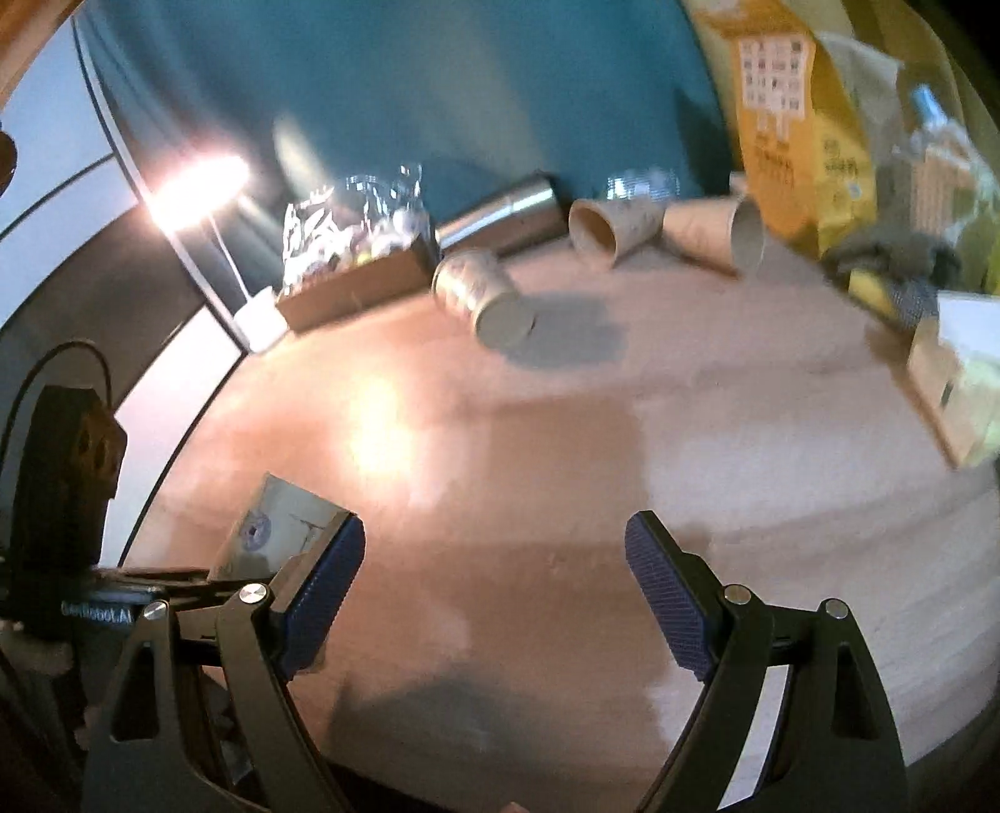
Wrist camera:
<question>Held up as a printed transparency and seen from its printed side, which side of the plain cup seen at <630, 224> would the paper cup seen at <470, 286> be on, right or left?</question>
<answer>left</answer>
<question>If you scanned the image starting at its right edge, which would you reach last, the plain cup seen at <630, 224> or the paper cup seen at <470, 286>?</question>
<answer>the paper cup</answer>
